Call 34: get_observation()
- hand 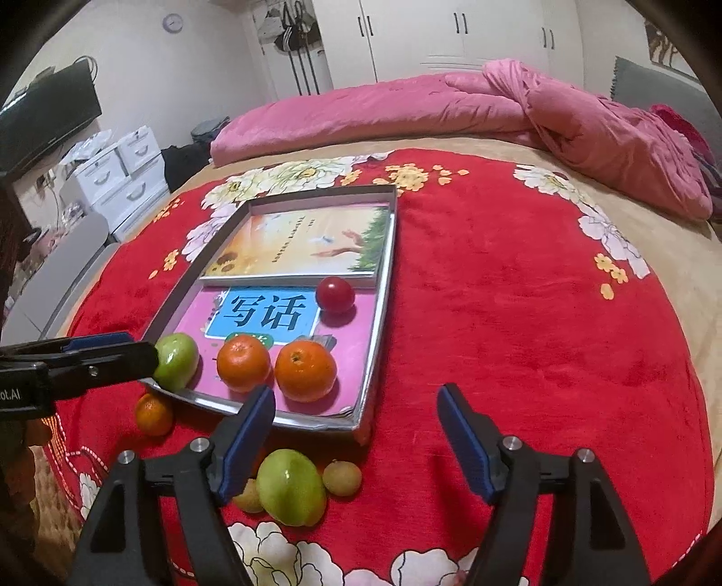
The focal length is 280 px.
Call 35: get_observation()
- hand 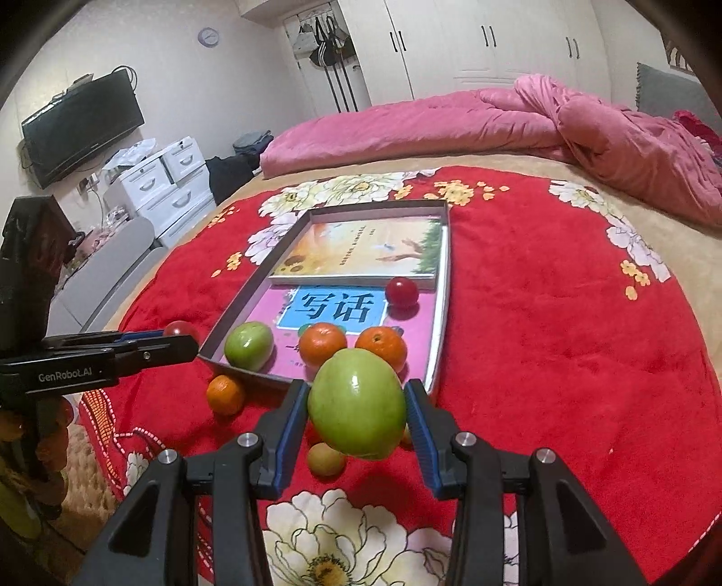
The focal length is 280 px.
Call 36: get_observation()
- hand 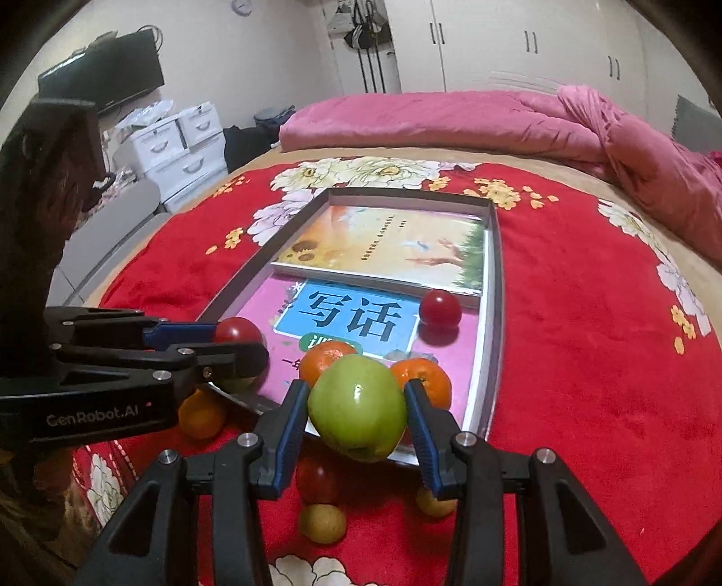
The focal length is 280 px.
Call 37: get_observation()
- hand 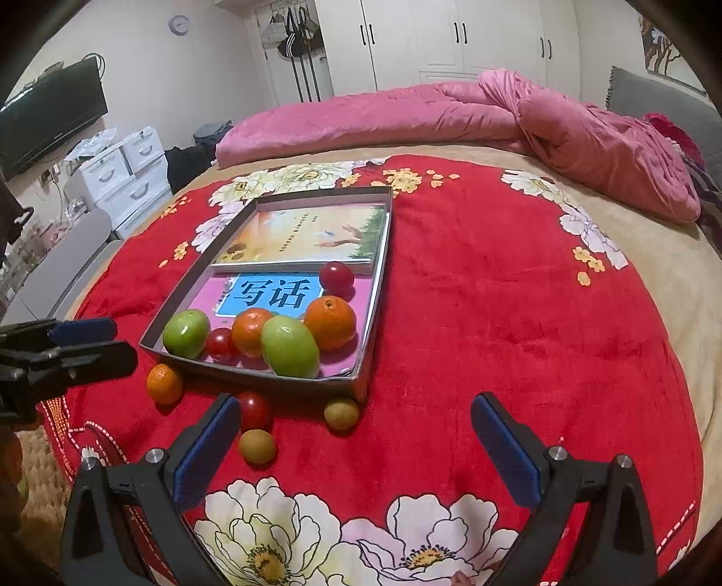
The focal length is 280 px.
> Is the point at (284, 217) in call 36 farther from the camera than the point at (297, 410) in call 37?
yes
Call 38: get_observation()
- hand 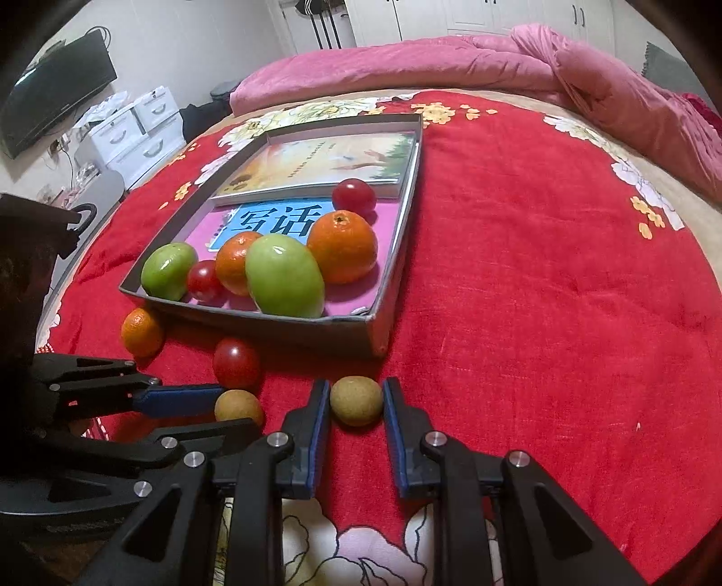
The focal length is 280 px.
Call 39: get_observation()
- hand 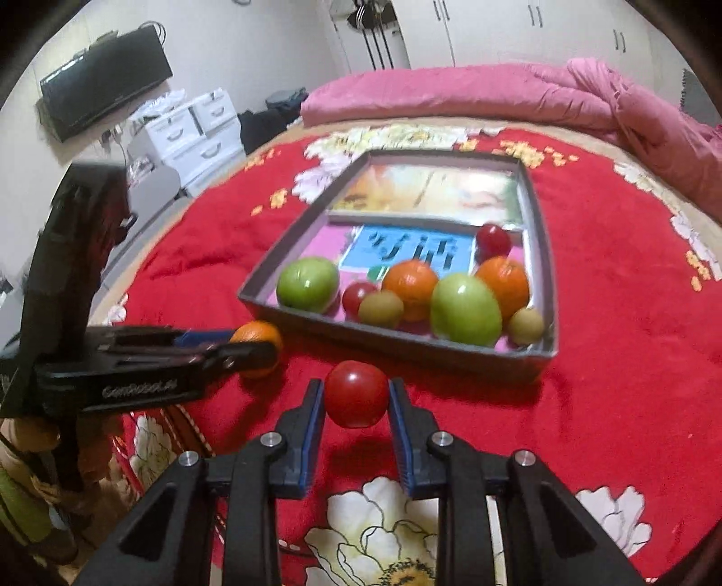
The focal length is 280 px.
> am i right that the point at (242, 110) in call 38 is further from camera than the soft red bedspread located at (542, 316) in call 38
yes
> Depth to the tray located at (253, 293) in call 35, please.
approximately 12.8in
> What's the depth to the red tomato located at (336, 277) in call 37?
approximately 9.8in
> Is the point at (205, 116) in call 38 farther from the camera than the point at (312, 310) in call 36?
yes
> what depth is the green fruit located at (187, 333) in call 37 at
approximately 8.3in
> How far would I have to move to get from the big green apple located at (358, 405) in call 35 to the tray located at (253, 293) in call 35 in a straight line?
approximately 10.5in
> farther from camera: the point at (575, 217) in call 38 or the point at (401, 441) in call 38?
the point at (575, 217) in call 38
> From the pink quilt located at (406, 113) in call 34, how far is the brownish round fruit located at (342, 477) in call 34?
approximately 28.2in
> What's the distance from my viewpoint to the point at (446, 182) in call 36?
approximately 14.6in
